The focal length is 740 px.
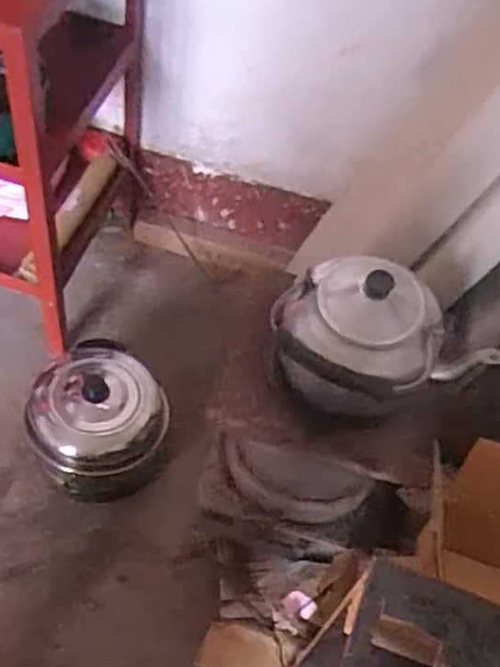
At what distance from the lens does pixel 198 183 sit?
176.7 cm

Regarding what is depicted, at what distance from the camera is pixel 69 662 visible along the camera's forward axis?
1.300 metres

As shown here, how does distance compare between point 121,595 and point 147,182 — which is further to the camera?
point 147,182

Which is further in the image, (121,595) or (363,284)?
(121,595)

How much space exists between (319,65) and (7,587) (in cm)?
115.2

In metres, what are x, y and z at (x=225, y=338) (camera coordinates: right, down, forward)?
(-0.058, 0.016, 1.678)

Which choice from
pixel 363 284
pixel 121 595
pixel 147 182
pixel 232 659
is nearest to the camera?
pixel 363 284

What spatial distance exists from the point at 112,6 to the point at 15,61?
0.329m

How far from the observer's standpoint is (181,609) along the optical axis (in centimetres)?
136.2

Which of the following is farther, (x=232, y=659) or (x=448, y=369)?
(x=232, y=659)

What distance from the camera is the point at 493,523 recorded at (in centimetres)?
102.4

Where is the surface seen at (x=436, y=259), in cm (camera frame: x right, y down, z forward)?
(28.7, -10.8, 124.1)

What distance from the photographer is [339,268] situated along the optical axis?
105.9 cm

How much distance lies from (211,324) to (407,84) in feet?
2.023

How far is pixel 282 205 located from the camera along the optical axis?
5.728 feet

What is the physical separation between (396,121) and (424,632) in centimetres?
106.3

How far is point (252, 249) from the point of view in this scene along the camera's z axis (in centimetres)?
182.7

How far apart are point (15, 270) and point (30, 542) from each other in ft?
1.877

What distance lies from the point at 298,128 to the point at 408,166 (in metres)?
0.248

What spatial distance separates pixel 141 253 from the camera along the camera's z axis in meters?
1.882

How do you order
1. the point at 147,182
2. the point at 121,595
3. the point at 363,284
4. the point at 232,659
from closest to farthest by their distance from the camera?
the point at 363,284, the point at 232,659, the point at 121,595, the point at 147,182

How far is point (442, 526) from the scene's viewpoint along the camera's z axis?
1.024m

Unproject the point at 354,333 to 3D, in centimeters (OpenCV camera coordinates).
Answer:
(13.7, 0.5, 103.1)
